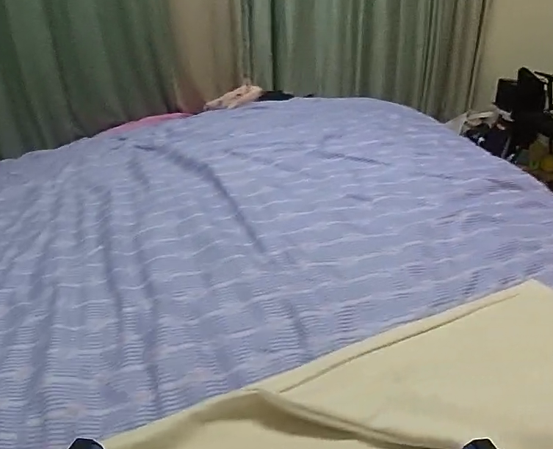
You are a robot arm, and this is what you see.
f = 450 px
(1) What's the distance from my viewpoint to point x=438, y=232?
Solution: 82cm.
(2) From the viewpoint of this shot, is point x=200, y=75 under 500cm away?
Solution: yes
(3) How far would I have to move to get from point x=510, y=0 to point x=246, y=81 in a straight line?
Solution: Straight line: 181cm.
(4) Estimate the distance from the camera to point x=425, y=47.
Solution: Around 246cm.
(5) How far is point x=510, y=0 from me, looking through this camera?
Solution: It's roughly 240cm from the lens.
